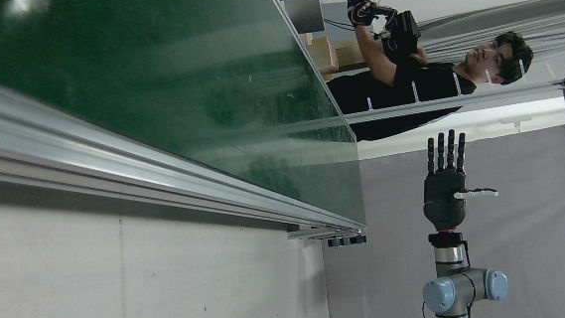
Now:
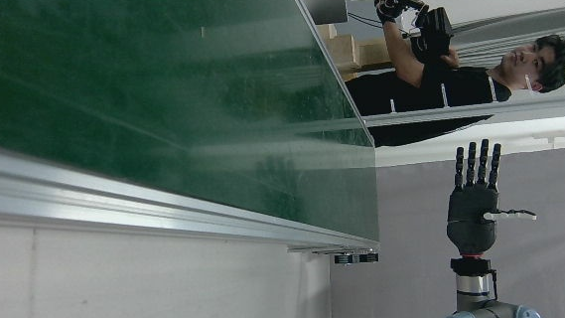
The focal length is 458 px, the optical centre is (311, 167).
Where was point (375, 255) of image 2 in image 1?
[364, 237]
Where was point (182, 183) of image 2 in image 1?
[251, 175]
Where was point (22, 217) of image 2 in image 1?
[199, 193]
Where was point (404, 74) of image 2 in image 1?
[378, 74]
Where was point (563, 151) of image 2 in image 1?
[522, 135]
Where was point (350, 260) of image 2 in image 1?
[341, 243]
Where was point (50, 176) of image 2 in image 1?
[207, 172]
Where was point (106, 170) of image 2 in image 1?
[224, 168]
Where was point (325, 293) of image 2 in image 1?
[320, 276]
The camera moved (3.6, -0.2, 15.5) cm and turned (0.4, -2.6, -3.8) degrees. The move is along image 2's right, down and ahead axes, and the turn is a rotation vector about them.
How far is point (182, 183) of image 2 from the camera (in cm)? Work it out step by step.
Same point in image 1: (251, 175)
Lens distortion: small
With the camera's turn undone = (251, 175) rotated by (-0.4, 2.6, 3.8) degrees = (272, 175)
Disparity in x = 272 - 182 = 90 px
Pixels from centre = 272 - 311 = -39 px
Depth = (focal length * move right - pixels from centre * move ahead) / disparity = (458 * 3.6 - (-39) * 15.5) / 90 = (1648.8 - (-604.5)) / 90 = 2253.3 / 90 = 25.0 cm
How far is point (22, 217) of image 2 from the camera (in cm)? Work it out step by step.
Same point in image 1: (199, 193)
Lens distortion: small
With the camera's turn undone = (199, 193) rotated by (-0.4, 2.6, 3.8) degrees = (219, 189)
Disparity in x = 219 - 22 = 197 px
Pixels from centre = 219 - 311 = -92 px
Depth = (focal length * move right - pixels from centre * move ahead) / disparity = (458 * 3.6 - (-92) * 15.5) / 197 = (1648.8 - (-1426)) / 197 = 3074.8 / 197 = 15.6 cm
